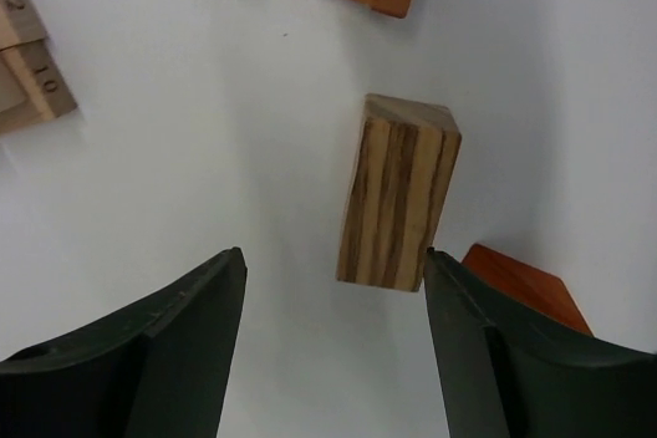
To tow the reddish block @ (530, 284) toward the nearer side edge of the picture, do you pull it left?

no

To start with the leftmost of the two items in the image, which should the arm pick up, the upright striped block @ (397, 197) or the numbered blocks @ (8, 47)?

the numbered blocks

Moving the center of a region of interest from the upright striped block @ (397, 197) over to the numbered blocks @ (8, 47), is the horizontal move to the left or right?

left

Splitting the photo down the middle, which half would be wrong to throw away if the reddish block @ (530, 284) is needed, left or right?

right

